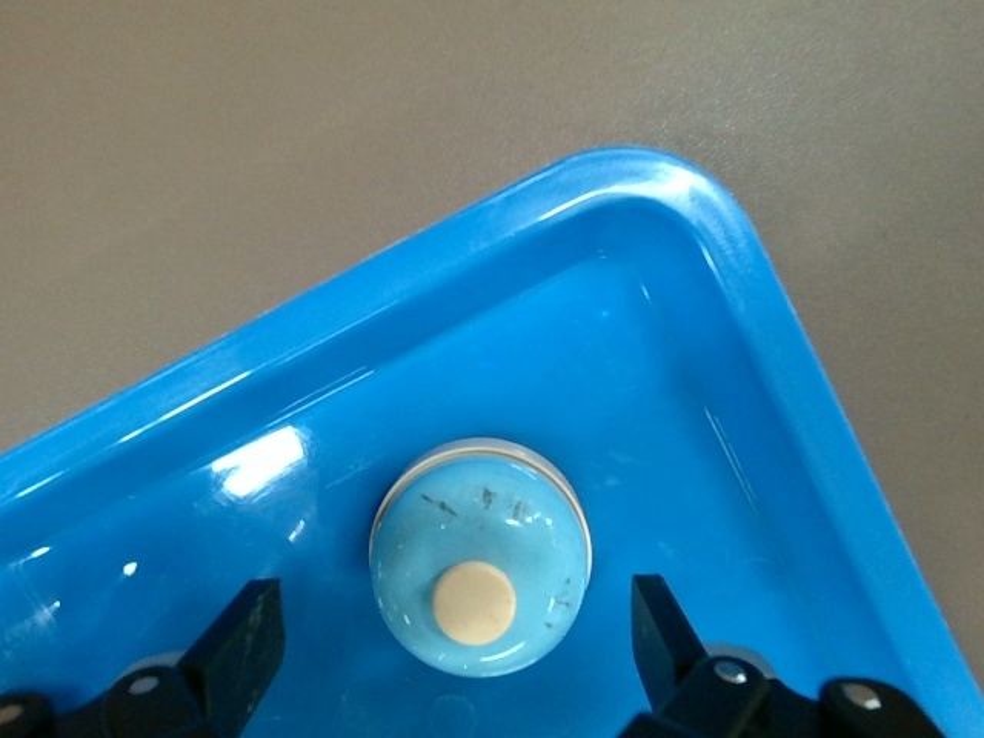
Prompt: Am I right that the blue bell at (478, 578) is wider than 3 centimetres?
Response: yes

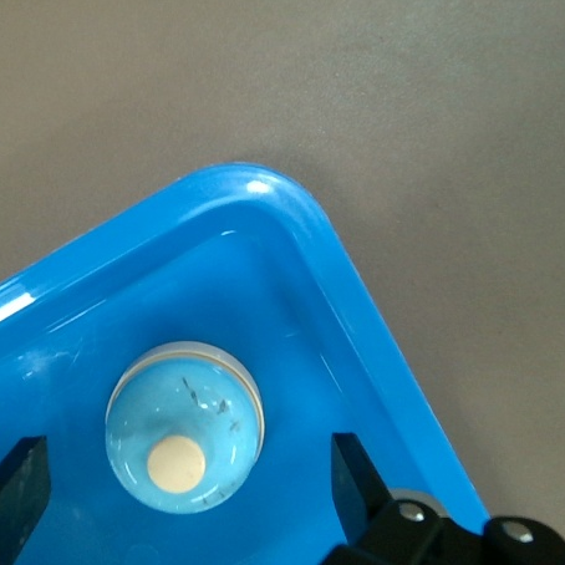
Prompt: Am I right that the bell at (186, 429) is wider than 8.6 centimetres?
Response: no

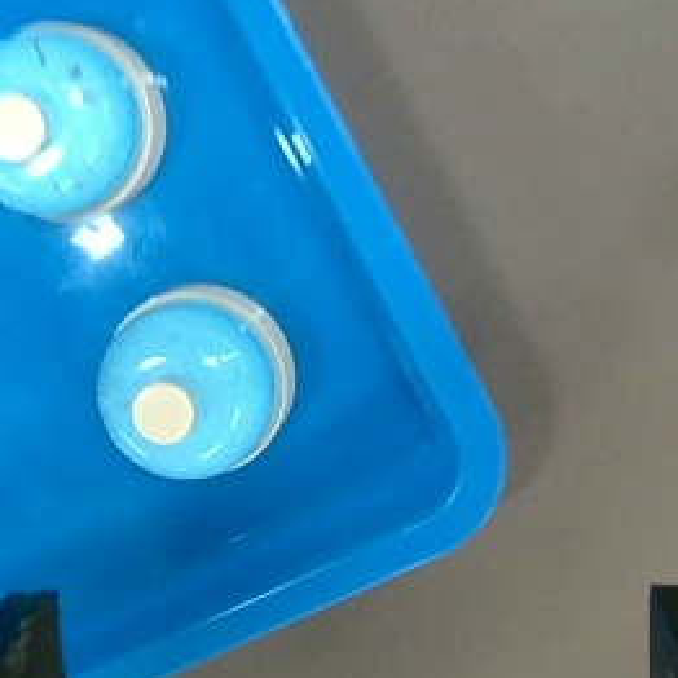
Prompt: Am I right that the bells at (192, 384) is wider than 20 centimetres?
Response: no

